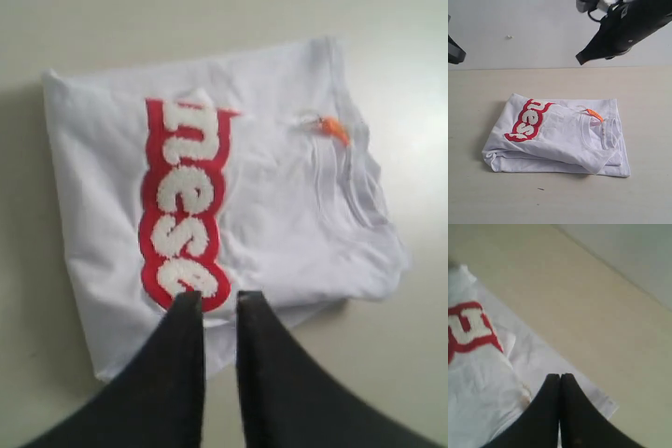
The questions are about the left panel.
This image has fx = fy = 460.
**Give me the difference in range between the spot at pixel column 378, row 91 and the spot at pixel column 90, row 125, the first being farther. Answer in mm.**
roughly 200 millimeters

**For my depth test, please say which of the logo @ column 184, row 214 and the spot at pixel column 416, row 149 is the farther object.**
the spot at pixel column 416, row 149

**Find out if the spot at pixel column 193, row 256 is farther than 700 millimeters from the camera**
nope

**what is distance of the spot at pixel column 176, row 256 to the camera
Answer in mm.**
roughly 353 millimeters

**I need the actual distance from the spot at pixel column 416, row 149 to the logo @ column 184, row 214, not the on-screen one. Answer in mm.**
roughly 317 millimeters

**Estimate the distance between the camera and the spot at pixel column 176, row 107. Answer in mm.**
roughly 341 millimeters

**Estimate how far from the lens the spot at pixel column 61, row 315 is. Answer in mm.**
roughly 325 millimeters

**Report the point-to-point distance between the spot at pixel column 193, row 256 and the spot at pixel column 176, row 256. Answer in mm.**
roughly 14 millimeters

